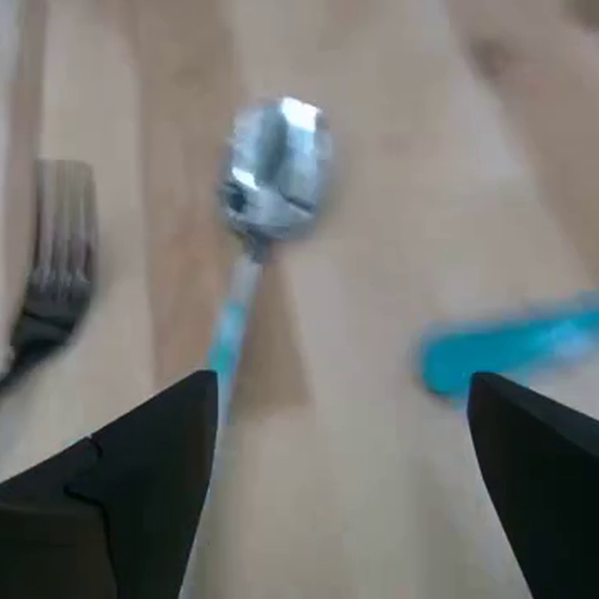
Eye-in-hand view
The teal handle seen at (509, 346) — depth? (in m) Return JSON.
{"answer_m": 0.152}
Where's the teal handle seen at (509, 346) relative to the claw, left or right? Return JSON.
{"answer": "right"}
